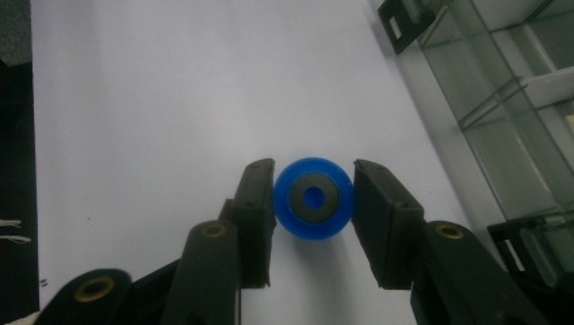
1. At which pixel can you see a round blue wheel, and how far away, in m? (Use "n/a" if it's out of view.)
(312,198), 0.089 meters
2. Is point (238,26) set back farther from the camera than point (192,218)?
yes
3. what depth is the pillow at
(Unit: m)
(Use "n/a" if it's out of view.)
n/a
